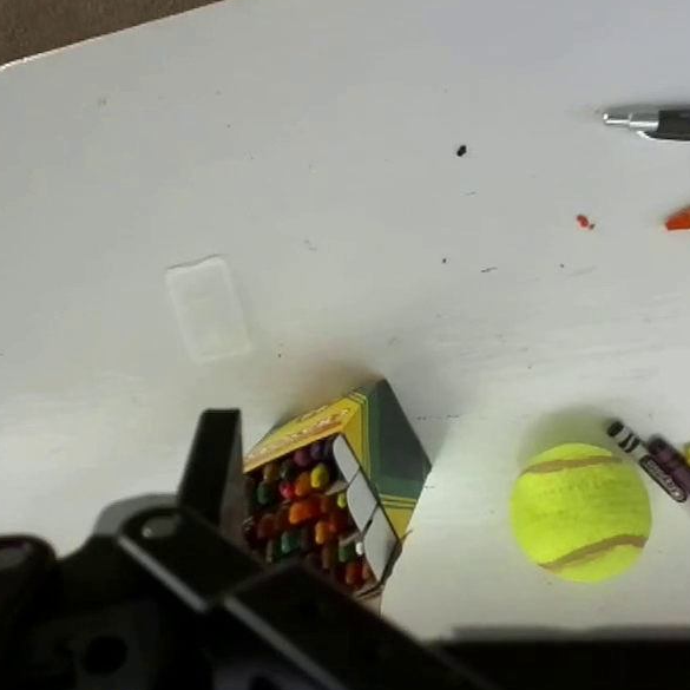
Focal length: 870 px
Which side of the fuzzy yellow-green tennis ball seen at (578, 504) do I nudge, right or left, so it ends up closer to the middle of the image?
Right.

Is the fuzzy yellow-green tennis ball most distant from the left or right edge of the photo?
Left.

